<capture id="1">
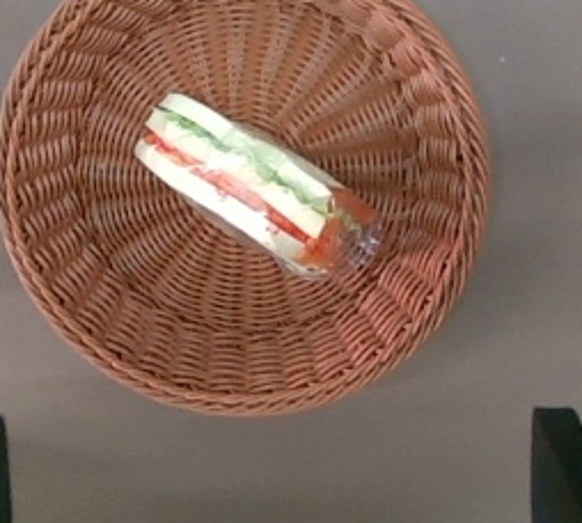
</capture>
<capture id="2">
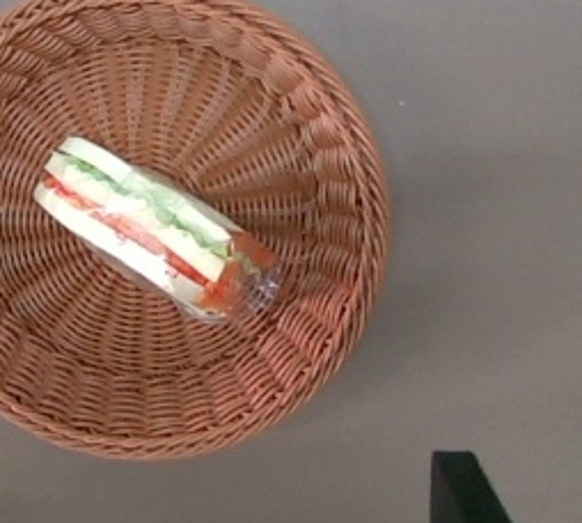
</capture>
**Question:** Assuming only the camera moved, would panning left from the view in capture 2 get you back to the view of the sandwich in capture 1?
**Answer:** yes

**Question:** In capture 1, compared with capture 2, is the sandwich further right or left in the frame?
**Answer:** right

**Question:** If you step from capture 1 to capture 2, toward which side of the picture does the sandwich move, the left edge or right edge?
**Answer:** left edge

